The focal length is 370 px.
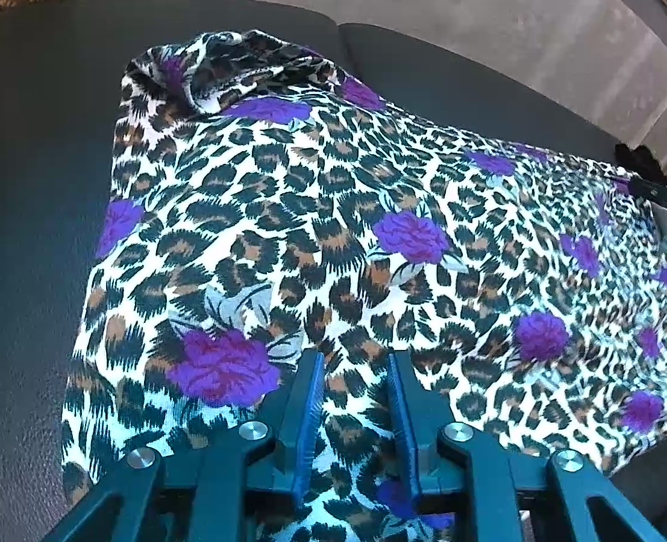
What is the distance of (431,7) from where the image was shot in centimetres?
39.1

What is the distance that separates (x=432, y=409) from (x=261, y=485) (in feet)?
0.159

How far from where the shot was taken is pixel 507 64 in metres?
0.454

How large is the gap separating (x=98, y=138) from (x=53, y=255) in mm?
91

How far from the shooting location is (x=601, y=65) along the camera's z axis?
0.426 m

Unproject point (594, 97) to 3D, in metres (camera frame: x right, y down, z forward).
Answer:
(0.462, -0.305, 0.480)

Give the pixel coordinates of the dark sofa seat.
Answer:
(2, 227)

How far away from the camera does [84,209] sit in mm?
163

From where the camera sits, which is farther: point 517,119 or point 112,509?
point 517,119

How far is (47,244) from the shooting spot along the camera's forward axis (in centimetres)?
14.6

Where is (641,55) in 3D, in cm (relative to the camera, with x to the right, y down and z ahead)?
(54.0, -37.7, 38.9)

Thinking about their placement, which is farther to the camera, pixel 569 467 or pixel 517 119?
pixel 517 119

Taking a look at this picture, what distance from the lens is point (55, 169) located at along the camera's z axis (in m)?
0.171

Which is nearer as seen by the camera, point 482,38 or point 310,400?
point 310,400

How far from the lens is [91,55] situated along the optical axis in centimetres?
23.4

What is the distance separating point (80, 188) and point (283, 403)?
0.567ft

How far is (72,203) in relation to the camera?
0.163m
